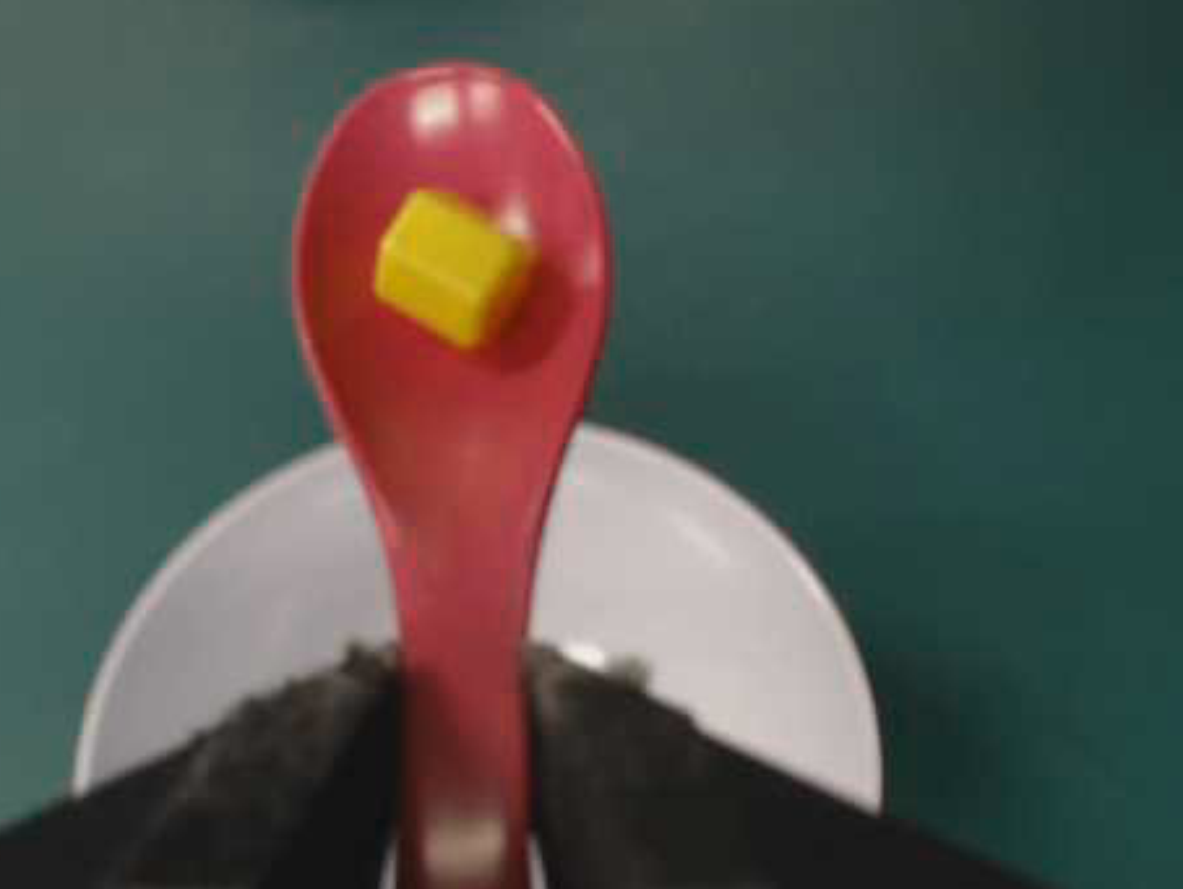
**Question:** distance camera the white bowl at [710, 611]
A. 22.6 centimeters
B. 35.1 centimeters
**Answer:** B

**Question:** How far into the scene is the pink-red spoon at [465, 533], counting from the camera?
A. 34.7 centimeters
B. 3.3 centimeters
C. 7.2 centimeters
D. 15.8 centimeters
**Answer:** D

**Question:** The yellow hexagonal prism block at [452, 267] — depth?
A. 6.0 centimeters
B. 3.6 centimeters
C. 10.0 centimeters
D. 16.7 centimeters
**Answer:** D

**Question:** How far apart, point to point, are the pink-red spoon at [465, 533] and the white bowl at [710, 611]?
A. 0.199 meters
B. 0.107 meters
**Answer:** A

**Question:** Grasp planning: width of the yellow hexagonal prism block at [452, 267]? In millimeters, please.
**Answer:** 15 millimeters

